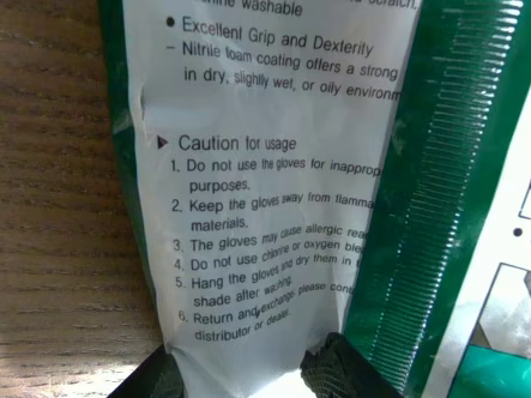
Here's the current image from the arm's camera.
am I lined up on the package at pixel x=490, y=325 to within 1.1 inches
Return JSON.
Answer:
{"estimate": false}
